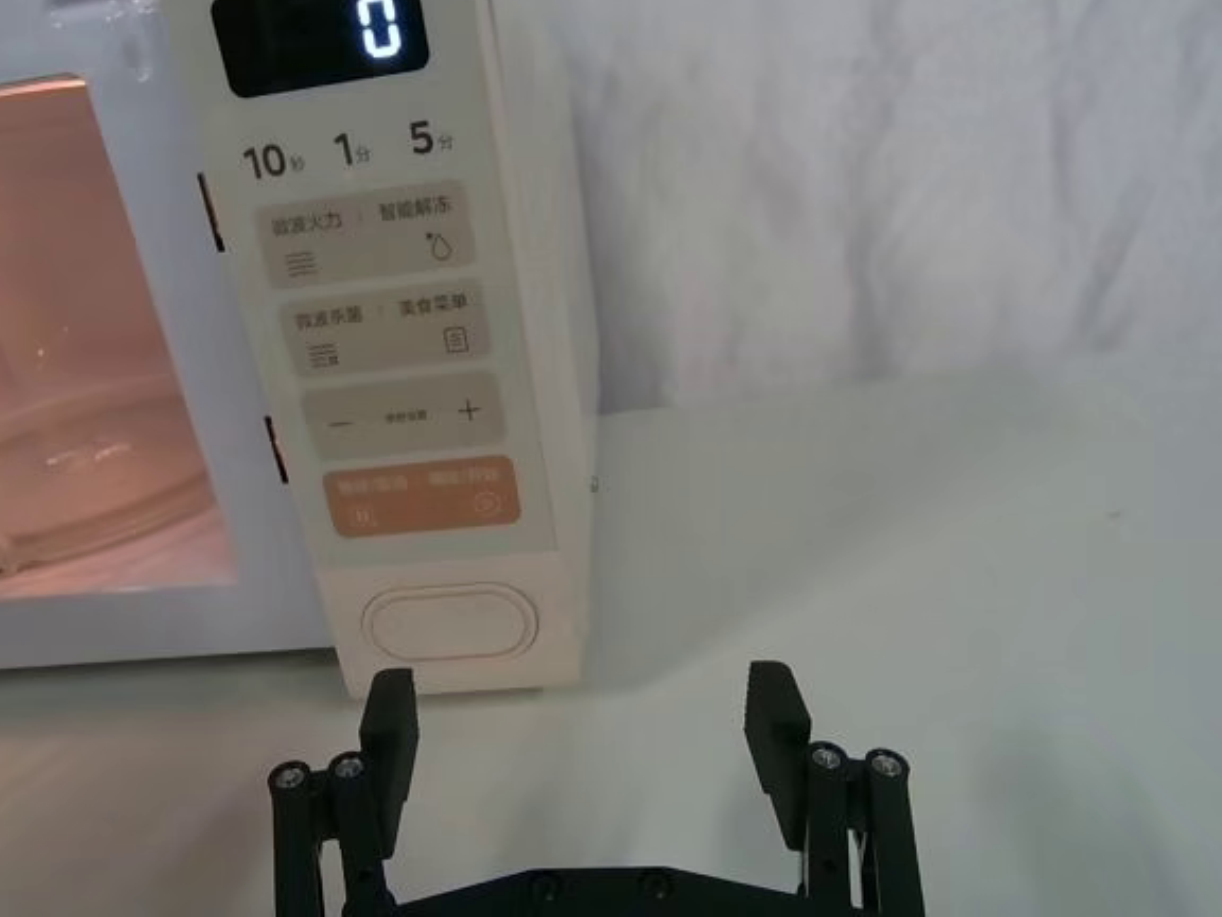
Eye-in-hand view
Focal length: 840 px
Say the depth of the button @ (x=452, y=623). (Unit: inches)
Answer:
Looks like 10.5 inches.
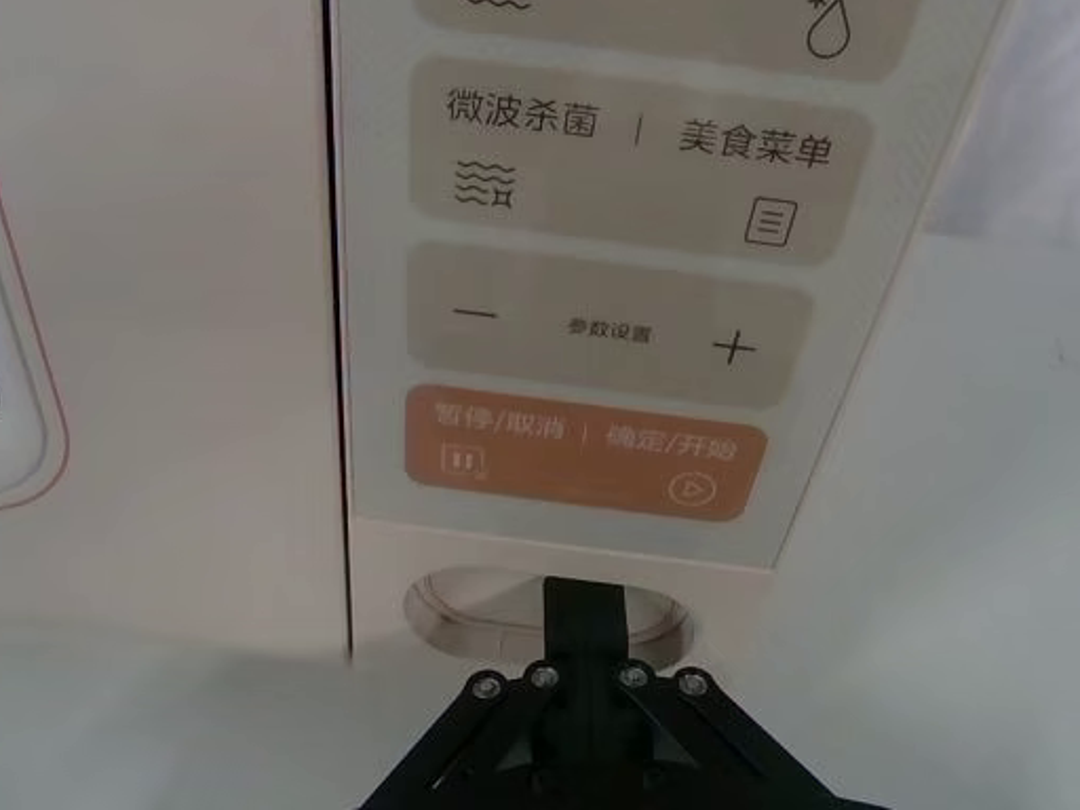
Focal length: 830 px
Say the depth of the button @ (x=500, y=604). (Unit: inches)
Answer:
Looks like 6.5 inches.
